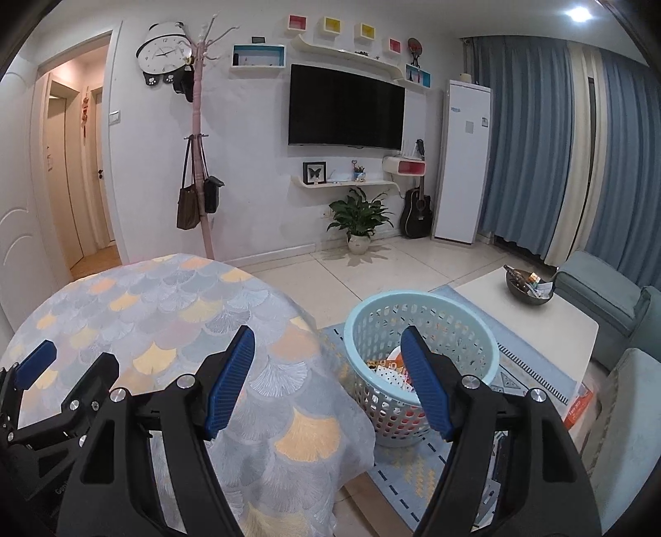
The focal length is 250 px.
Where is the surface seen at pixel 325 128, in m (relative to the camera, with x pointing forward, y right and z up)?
(1.674, -0.037, 1.026)

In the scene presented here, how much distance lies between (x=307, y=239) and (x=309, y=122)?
0.94 m

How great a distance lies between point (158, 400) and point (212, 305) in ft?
0.86

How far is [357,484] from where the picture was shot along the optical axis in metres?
0.36

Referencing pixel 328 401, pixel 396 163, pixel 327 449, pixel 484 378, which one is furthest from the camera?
pixel 396 163

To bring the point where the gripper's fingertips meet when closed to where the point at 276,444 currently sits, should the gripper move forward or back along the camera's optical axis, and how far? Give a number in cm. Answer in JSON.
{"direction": "forward", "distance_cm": 3.0}

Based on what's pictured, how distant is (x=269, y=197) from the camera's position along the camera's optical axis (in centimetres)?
177.7

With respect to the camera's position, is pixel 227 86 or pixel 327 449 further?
pixel 227 86

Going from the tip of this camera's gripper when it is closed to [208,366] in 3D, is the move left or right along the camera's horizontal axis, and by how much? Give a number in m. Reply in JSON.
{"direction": "left", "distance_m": 0.046}

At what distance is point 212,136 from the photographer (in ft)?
4.56

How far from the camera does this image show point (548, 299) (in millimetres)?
796

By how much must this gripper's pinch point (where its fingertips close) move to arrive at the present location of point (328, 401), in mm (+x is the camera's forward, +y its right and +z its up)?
(71, -3, -80)

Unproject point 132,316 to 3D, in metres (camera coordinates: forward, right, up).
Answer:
(0.264, -0.269, -0.066)

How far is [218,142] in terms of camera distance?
4.690 feet

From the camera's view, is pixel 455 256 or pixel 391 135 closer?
pixel 391 135

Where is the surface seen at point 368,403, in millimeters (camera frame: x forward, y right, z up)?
(368, 61, -219)

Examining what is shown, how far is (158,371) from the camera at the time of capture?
0.658 feet

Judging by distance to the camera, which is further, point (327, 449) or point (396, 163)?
point (396, 163)

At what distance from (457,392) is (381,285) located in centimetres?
170.1

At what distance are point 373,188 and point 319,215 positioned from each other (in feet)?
1.88

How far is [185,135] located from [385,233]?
6.482 ft

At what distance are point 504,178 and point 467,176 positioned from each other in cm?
50.0

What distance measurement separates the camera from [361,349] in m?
0.48

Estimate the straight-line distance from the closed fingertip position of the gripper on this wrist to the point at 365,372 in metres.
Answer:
0.21

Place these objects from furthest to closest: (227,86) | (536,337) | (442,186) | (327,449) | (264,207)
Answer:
(442,186)
(264,207)
(227,86)
(536,337)
(327,449)

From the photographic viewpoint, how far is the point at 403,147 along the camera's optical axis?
214.6 cm

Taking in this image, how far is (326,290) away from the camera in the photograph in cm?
166.7
